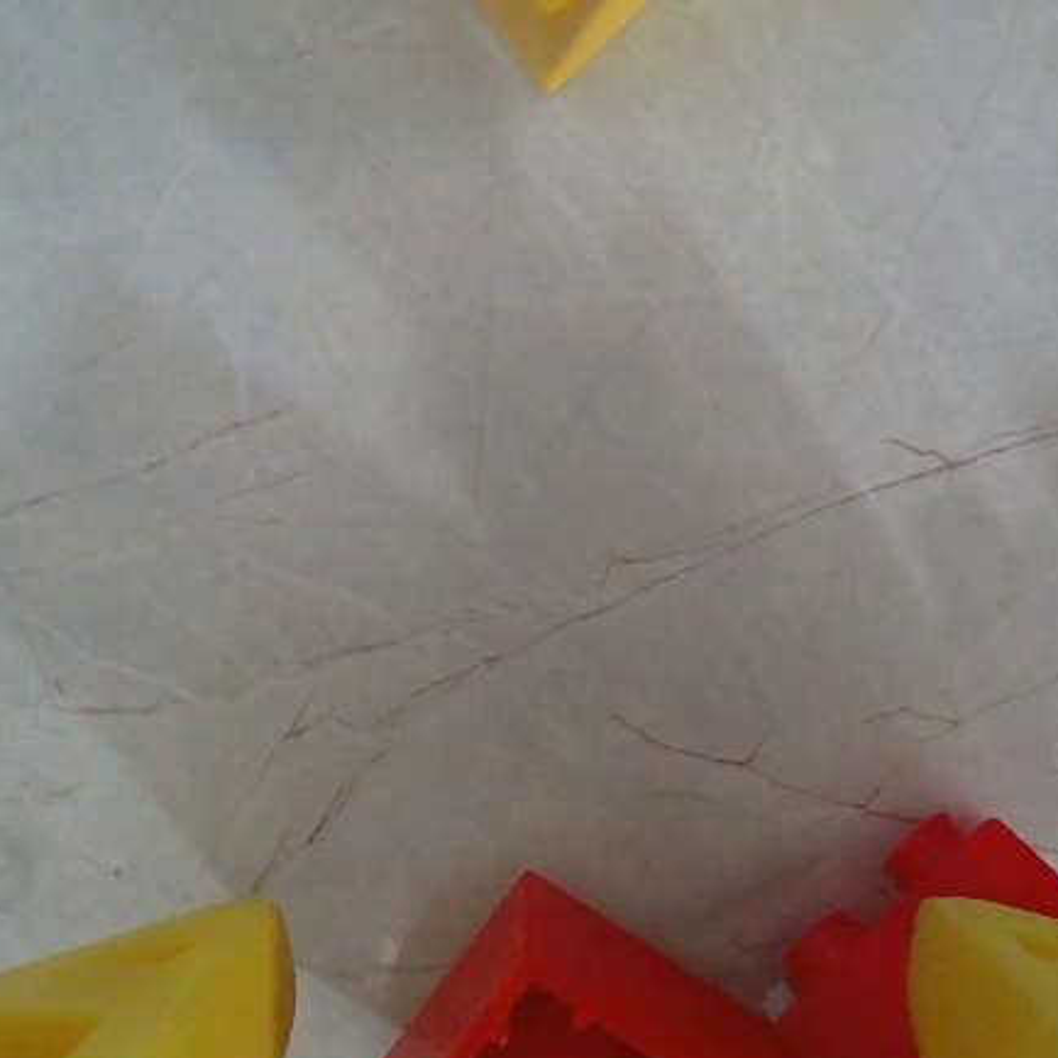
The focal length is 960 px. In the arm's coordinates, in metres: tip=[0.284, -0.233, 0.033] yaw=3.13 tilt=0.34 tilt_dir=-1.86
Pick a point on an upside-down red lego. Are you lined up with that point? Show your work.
Upside-down red lego: at (555, 1054)
Where the gripper would land: (600, 952)
Gap right in the image ≈ -0.005 m
Gap up in the image ≈ -0.010 m
Image right, in the arm's axes = (cos(yaw), sin(yaw)) = (cos(3.13), sin(3.13)) = (-1.000, 0.012)
Image up, in the arm's axes = (-sin(yaw), cos(yaw)) = (-0.012, -1.000)
Move = gap right × image right + gap up × image up = -0.005 × (-1.000, 0.012) + (-0.010) × (-0.012, -1.000) = (0.005, 0.010) m
New position = tip + move = (0.284, -0.233) + (0.005, 0.010) = (0.289, -0.223) m
Length of the move = √(0.005² + 0.010²) = 0.011 m
Lined up (within 0.02 m)? 0.011 < 0.02, so yes
